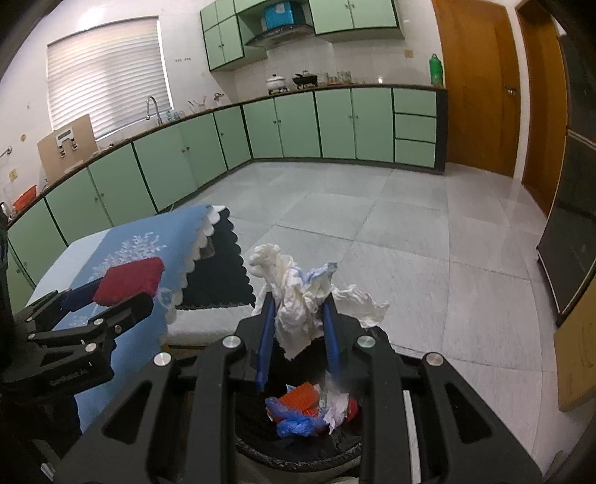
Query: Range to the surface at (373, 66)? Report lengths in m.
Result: Approx. 1.71 m
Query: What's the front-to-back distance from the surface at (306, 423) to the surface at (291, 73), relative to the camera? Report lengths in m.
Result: Approx. 1.78 m
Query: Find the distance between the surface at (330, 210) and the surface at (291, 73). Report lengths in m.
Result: Approx. 1.99 m
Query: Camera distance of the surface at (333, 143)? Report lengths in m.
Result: Approx. 1.99 m
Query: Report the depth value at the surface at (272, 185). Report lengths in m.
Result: Approx. 1.85 m
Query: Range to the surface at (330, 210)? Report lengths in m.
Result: Approx. 1.38 m
